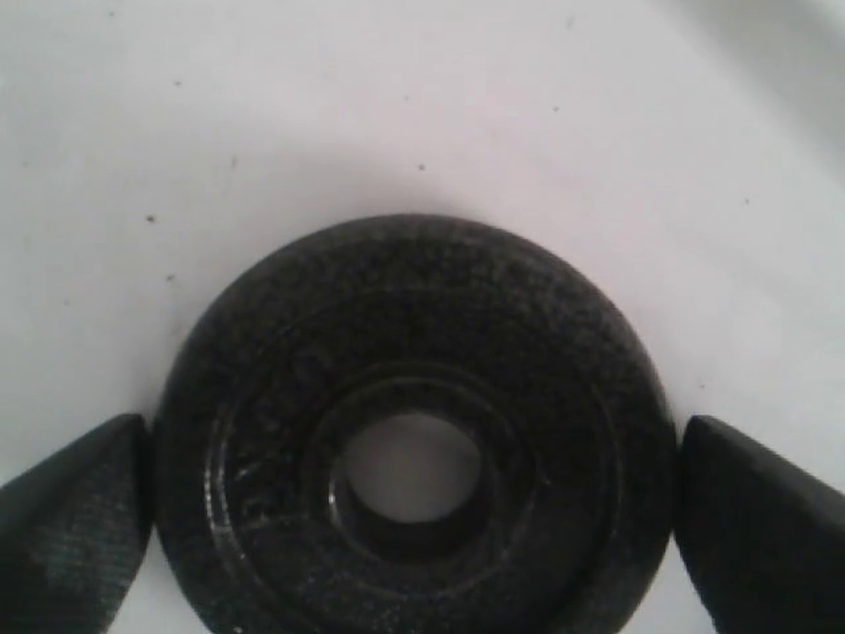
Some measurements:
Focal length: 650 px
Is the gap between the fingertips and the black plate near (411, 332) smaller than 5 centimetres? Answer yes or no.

yes

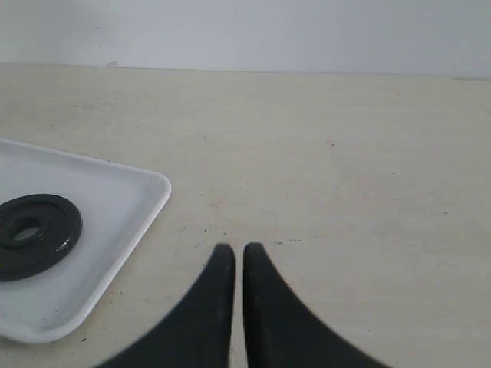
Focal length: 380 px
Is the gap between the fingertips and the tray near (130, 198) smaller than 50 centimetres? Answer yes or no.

yes

